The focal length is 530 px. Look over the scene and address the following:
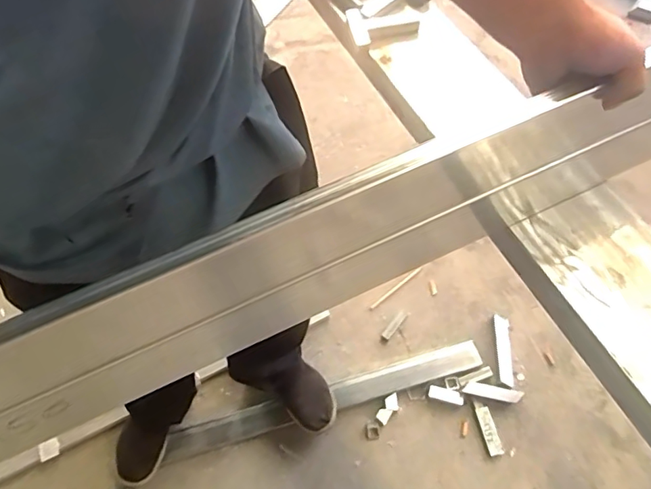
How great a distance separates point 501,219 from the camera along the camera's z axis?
0.645 meters

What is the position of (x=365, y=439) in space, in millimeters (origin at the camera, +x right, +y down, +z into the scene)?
(92, 444, 1199)

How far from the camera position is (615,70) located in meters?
0.452

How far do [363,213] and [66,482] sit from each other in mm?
973

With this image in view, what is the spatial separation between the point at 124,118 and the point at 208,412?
40.76 inches

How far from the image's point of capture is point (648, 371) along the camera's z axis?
53.4 centimetres

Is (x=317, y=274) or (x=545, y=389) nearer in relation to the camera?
(x=545, y=389)

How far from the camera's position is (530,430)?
1.203m

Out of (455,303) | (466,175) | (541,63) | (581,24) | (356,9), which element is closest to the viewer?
(581,24)

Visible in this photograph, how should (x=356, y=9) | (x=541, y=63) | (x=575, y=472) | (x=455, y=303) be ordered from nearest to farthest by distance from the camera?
(x=541, y=63) → (x=356, y=9) → (x=575, y=472) → (x=455, y=303)

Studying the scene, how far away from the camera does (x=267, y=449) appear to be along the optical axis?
1.214 metres

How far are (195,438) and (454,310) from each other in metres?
0.702

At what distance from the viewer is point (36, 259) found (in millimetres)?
525

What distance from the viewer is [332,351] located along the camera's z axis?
4.284ft

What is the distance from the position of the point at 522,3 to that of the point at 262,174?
0.899 feet

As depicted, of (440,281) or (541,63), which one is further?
(440,281)

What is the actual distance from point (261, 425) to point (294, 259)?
449 millimetres

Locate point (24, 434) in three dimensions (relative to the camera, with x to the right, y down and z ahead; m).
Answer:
(-0.716, 0.451, 1.247)

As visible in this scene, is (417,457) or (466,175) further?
(417,457)

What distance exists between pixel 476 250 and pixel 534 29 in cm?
98.4

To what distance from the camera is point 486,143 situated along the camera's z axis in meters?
0.691

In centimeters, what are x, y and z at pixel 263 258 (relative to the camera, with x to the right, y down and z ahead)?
(-17.0, 3.8, 144.5)

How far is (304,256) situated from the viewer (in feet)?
4.714
